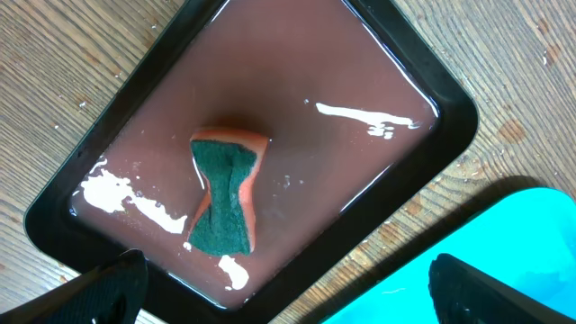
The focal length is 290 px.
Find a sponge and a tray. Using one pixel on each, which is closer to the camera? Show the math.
Sponge: at (229, 149), depth ≈ 19.3 cm
Tray: at (73, 243), depth ≈ 21.6 cm
Compare the depths: 19.3 < 21.6
Closer to the camera: sponge
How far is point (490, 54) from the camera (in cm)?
21.5
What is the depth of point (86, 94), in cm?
20.6
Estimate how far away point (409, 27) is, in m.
0.168
